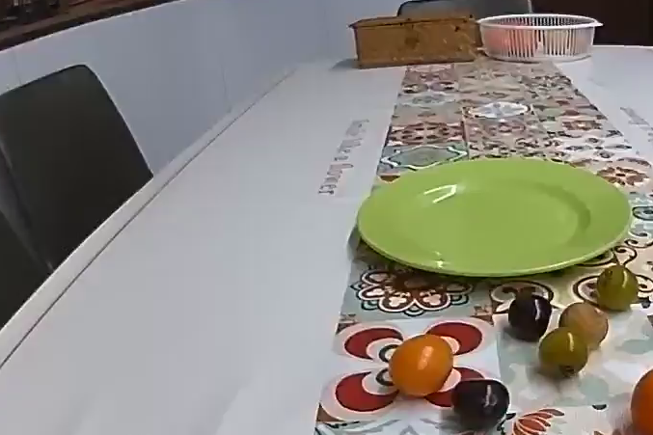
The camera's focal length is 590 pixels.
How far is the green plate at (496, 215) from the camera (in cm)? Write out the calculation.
True size ≈ 21.5 cm
Edges: (358, 217), (630, 217)
Size in the image = 630 - 358 = 272 px
Depth = focal length · true size / size in the image = 590 · 21.5 / 272 = 46.6 cm
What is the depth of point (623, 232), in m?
0.412
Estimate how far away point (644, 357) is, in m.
0.323
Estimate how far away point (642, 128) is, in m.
0.693
